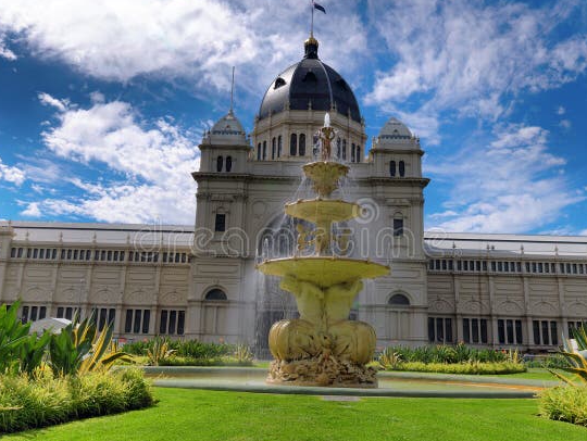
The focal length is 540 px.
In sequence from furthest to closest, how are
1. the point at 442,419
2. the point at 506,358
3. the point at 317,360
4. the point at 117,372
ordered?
the point at 506,358
the point at 317,360
the point at 117,372
the point at 442,419

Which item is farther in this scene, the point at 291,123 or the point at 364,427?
the point at 291,123

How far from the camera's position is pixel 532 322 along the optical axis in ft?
191

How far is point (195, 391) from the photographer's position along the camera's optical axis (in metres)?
12.7

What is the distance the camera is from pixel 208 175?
51471 mm

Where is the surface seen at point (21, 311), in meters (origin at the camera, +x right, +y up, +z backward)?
(-29.51, -9.85, -59.02)

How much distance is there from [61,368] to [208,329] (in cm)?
3842

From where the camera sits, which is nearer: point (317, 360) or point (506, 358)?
point (317, 360)

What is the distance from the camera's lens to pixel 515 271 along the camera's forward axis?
60140mm

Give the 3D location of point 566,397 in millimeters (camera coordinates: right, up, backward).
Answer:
(4921, -3180, -9701)

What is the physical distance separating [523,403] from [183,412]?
23.9 ft

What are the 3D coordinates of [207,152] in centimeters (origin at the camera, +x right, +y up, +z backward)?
(-834, 655, -5263)

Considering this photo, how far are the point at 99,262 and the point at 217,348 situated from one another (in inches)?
1338

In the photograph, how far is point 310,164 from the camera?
57.1 ft

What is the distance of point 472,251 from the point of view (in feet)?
201

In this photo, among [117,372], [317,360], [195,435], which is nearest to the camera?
[195,435]

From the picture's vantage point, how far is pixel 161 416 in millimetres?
8914

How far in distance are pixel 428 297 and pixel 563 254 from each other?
57.3 feet

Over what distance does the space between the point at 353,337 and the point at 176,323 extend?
4580cm

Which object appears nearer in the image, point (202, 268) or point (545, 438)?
point (545, 438)

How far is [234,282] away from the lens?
4866 cm

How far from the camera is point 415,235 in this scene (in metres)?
49.9

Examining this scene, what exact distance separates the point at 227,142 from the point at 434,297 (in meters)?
27.6
